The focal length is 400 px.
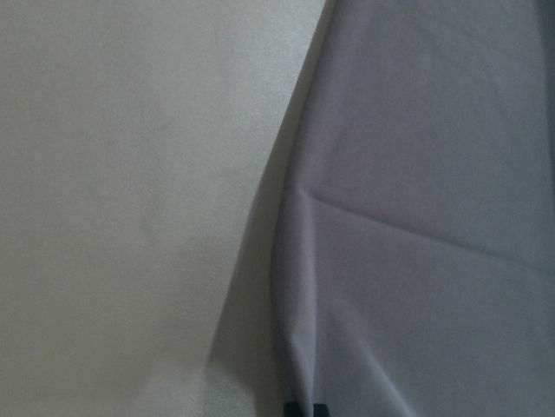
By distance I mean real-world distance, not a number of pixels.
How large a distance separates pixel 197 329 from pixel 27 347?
0.193 feet

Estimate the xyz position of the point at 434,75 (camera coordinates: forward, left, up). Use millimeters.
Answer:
(227, -88, 76)

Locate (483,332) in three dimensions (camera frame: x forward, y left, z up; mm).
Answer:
(242, -123, -73)

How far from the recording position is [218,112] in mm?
169

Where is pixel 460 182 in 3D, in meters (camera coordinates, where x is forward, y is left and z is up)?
(0.235, -0.106, 0.016)

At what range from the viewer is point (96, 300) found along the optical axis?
146 millimetres

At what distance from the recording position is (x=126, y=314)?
0.151 meters

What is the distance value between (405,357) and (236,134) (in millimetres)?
144

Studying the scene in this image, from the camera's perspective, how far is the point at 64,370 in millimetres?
141

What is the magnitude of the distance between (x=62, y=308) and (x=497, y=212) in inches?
9.47

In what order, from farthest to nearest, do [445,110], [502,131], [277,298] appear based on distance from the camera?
[502,131]
[445,110]
[277,298]

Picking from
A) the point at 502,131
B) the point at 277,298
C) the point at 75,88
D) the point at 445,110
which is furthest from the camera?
the point at 502,131

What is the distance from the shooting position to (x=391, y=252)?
0.211 m

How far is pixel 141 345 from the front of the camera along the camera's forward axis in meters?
0.153

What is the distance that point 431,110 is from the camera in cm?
22.5

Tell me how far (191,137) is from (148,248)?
0.154 ft

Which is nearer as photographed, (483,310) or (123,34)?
(123,34)

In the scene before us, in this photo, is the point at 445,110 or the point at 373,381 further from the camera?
the point at 445,110

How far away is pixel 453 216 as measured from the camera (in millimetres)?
232

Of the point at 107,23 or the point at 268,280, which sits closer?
the point at 107,23

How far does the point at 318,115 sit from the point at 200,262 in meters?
0.088

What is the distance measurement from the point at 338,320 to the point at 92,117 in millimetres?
137

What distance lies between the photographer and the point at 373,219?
0.675ft
